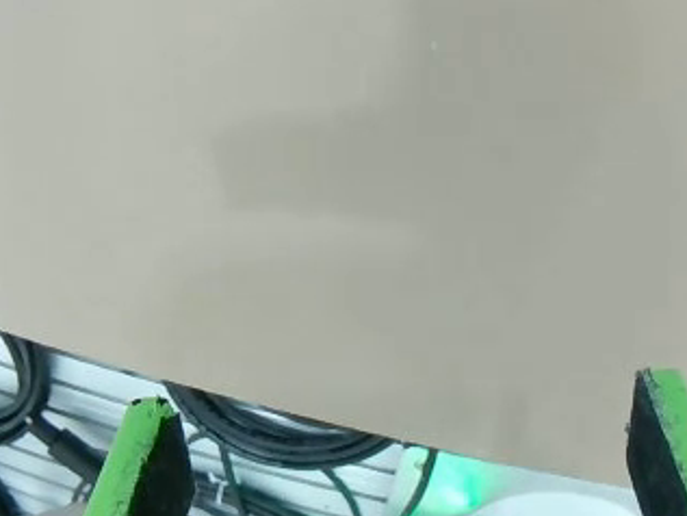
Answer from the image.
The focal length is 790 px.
The z-distance from the camera to the spot at (40, 44) is nine inches.
The distance from the camera to the spot at (352, 504) exceeds that to the spot at (575, 72) by thirteen inches.
The distance between the camera and the spot at (1, 439) comes out to twenty-one inches.
The estimated depth of the spot at (538, 332) from the camera is ten inches.
A straight line from the spot at (538, 332) to the spot at (352, 504) would be thirteen inches long.
